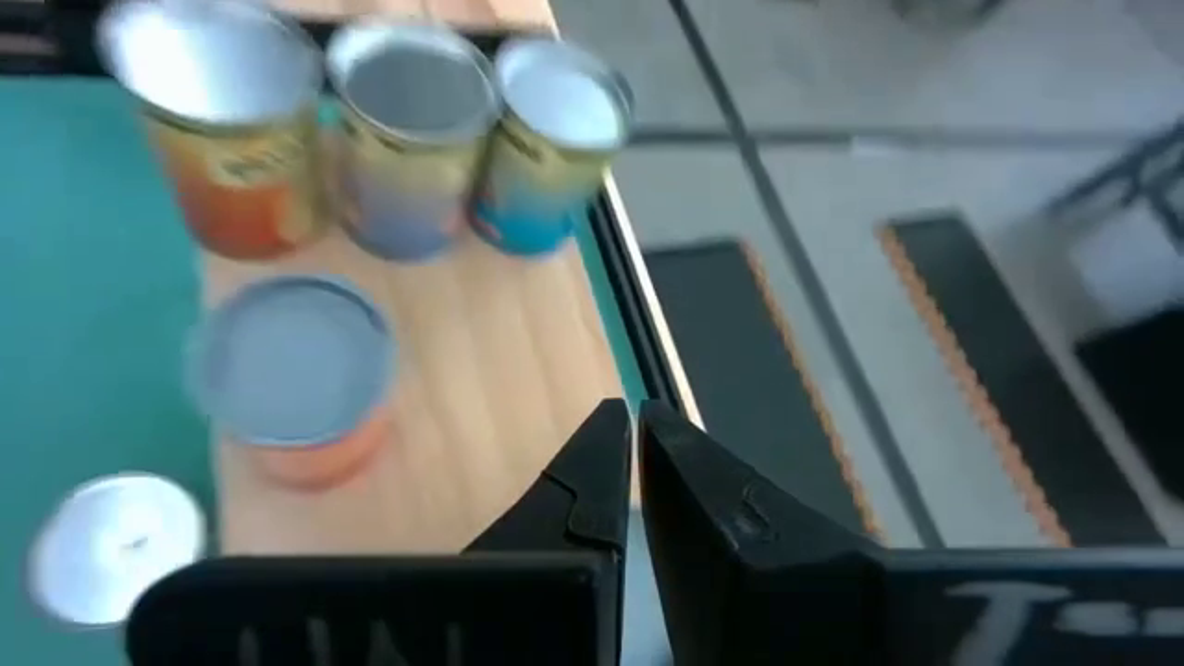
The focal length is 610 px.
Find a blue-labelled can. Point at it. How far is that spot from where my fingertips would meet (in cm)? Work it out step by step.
Where the fingertips would meet: pixel (647, 436), depth ≈ 10.9 cm
Blue-labelled can: pixel (561, 132), depth ≈ 26.6 cm
Forward = object depth - fingertip depth = 26.6 - 10.9 = 15.7 cm
Right of the fingertips ≈ -2.3 cm
Down from the fingertips ≈ -10.7 cm
Distance = sqrt(forward^2 + right^2 + down^2) = sqrt(15.7^2 + (-2.3)^2 + (-10.7)^2) = 19.1 cm
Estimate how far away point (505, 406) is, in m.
0.30
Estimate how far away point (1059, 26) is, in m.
3.13
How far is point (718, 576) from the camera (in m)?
0.06
